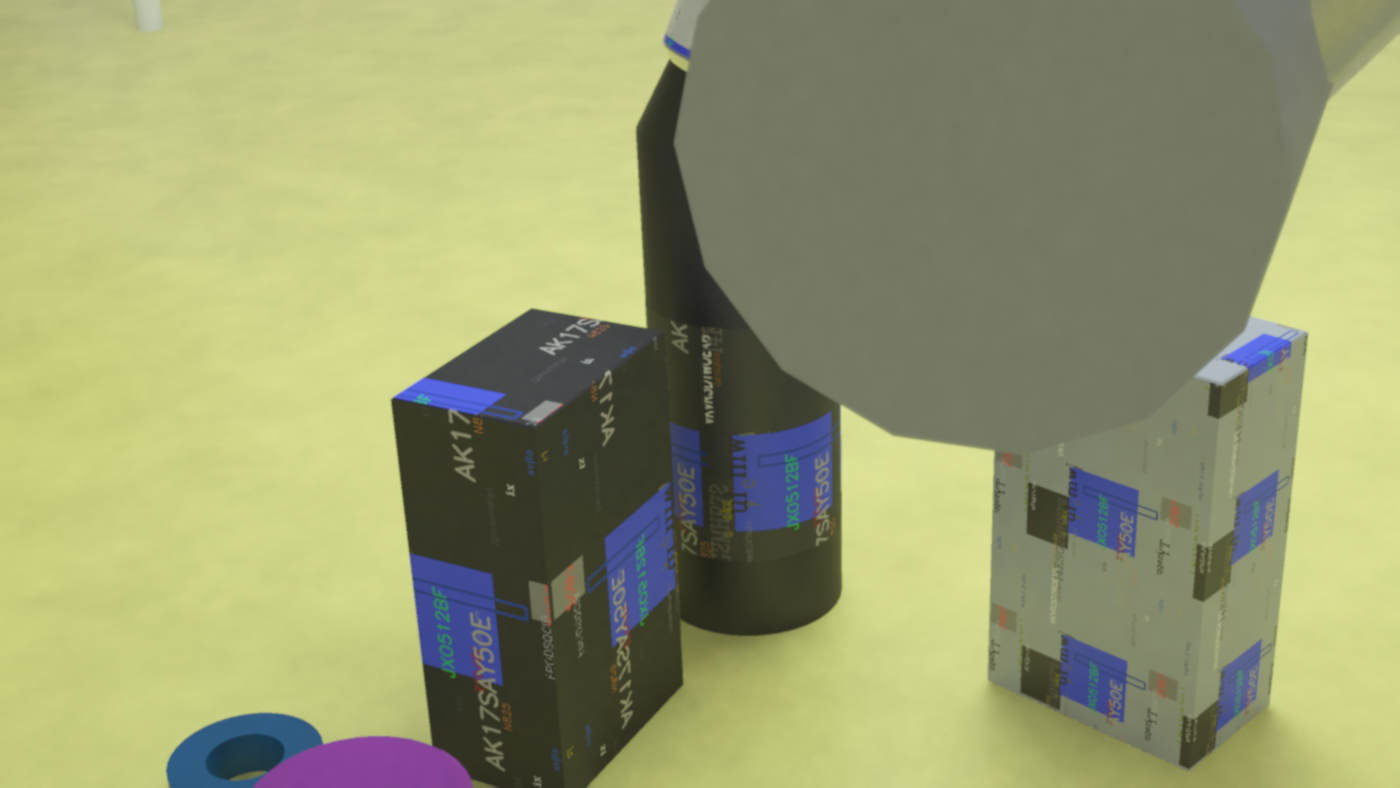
straight-line distance the point at (1052, 643) to the box at pixel (1155, 557)	75 mm
viewer distance to the box at pixel (1155, 557)	740 mm
the point at (589, 401) vs the point at (379, 111) nearer camera	the point at (589, 401)
estimated 3D distance, the point at (864, 198) to the point at (589, 401)	406 mm
the point at (860, 423) camera depth	1073 mm
depth of the point at (864, 198)	322 mm
